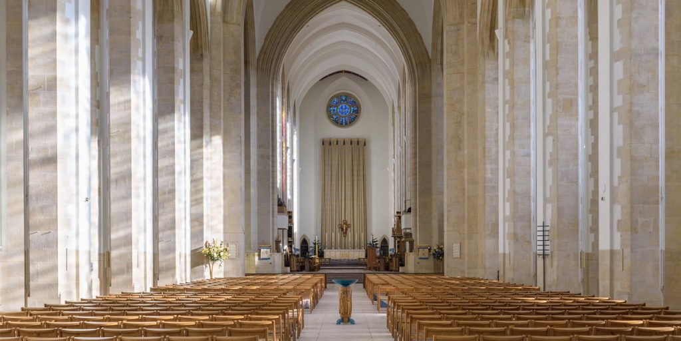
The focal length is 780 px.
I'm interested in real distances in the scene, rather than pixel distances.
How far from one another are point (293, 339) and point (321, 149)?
44911 mm

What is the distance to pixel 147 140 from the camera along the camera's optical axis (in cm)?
1795

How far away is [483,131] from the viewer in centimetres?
2431

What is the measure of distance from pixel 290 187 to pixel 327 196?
8142mm

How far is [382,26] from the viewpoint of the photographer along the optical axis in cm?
3841

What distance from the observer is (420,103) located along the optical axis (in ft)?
115

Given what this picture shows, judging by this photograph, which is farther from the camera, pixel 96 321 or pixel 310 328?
pixel 310 328

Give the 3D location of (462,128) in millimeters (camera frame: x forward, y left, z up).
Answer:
(26141, -4088, 1393)

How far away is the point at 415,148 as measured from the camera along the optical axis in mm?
35750

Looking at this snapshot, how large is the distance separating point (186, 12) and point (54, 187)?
10557mm

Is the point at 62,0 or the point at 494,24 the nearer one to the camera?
the point at 62,0

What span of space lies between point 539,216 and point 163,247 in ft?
31.0

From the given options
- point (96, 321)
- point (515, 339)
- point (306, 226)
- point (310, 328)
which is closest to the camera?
point (515, 339)

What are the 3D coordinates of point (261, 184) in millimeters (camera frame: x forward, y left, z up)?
(34656, 3500, -606)

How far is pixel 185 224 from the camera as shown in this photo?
21.4m

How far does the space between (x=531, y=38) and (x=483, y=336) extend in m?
15.9

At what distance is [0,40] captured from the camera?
12.9 m

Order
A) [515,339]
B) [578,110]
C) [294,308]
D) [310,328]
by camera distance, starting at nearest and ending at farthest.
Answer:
[515,339] < [294,308] < [310,328] < [578,110]

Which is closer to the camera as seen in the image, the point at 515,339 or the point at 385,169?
the point at 515,339

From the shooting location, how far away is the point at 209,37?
25.6 meters

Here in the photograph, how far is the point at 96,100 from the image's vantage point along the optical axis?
17.2m

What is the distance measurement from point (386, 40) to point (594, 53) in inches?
948

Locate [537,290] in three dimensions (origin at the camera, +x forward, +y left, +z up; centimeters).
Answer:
(1572, -397, -240)
